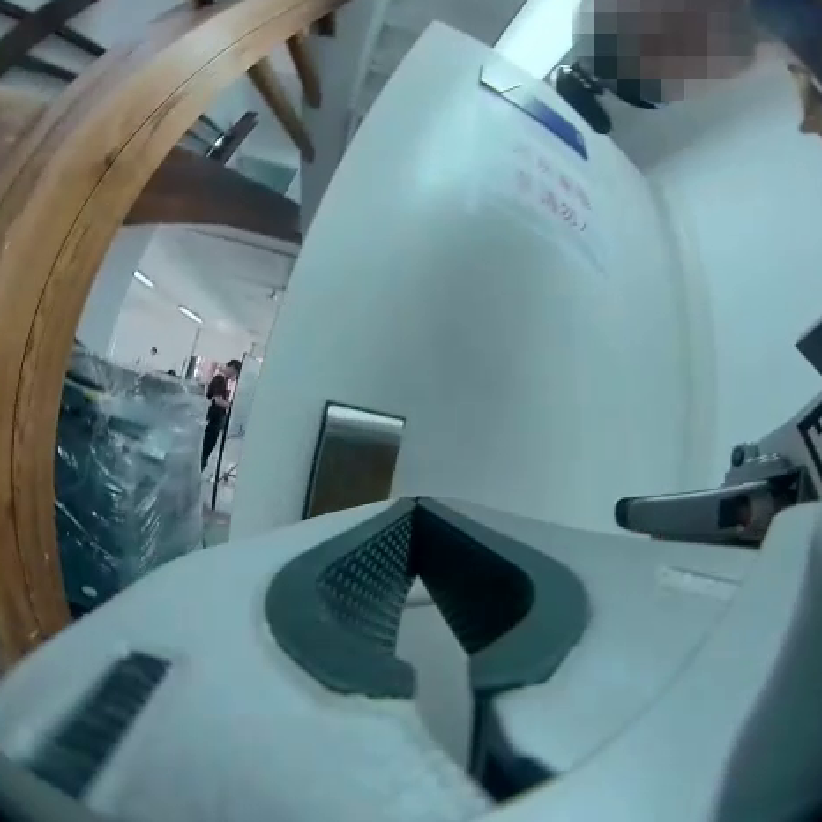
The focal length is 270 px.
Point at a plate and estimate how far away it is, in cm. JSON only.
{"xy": [355, 463], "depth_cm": 20.7}
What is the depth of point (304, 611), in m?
0.04
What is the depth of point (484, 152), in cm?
30.1
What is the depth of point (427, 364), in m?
0.24
